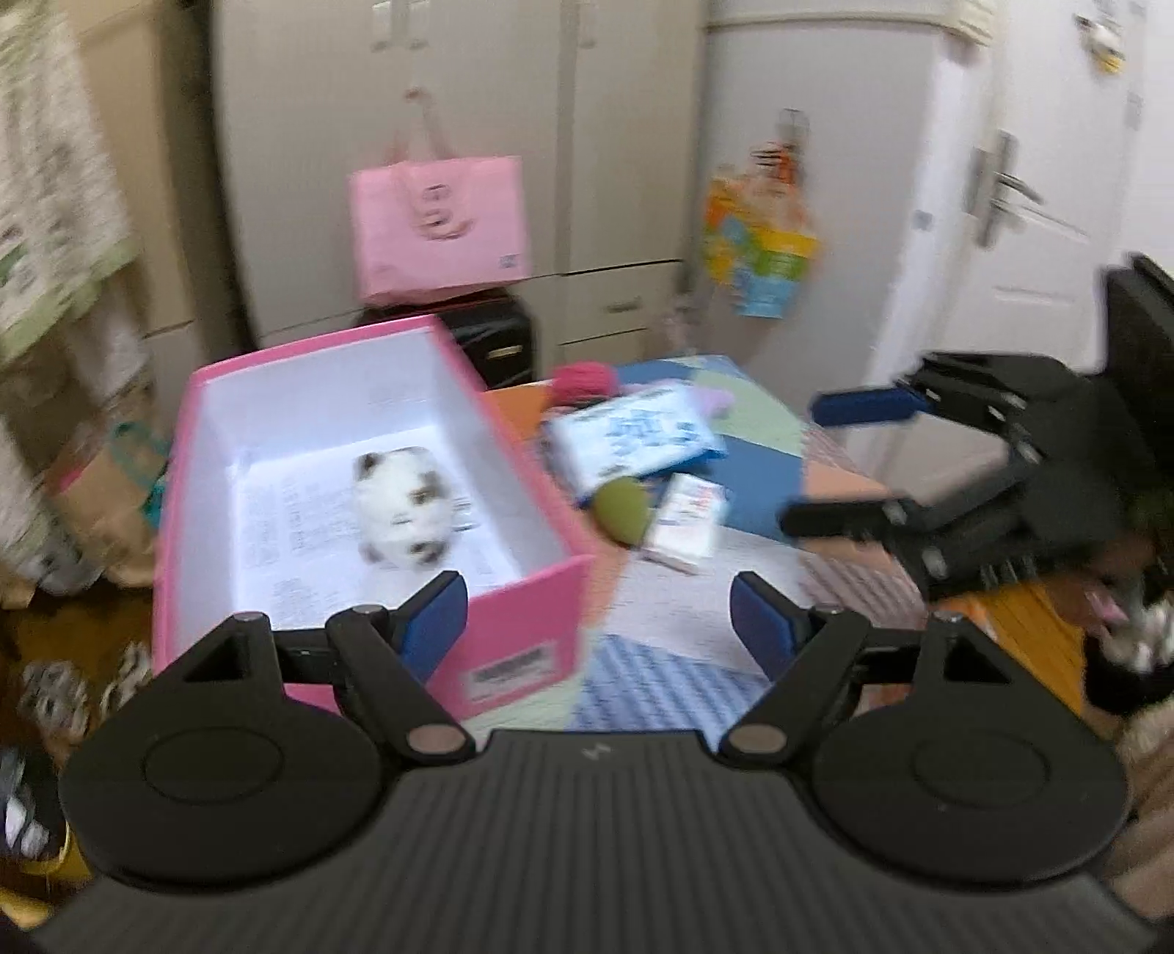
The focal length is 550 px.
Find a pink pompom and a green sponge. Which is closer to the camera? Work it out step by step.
Pink pompom: pixel (580, 382), depth ≈ 46.9 cm
Green sponge: pixel (621, 505), depth ≈ 38.4 cm
Compare the depths: 38.4 < 46.9
Closer: green sponge
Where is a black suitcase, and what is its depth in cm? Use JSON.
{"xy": [491, 326], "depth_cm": 98.6}
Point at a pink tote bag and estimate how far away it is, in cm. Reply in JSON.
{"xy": [438, 230], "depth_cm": 92.4}
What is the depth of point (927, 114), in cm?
61.8
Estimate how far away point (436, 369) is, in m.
0.438
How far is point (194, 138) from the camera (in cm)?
83.4
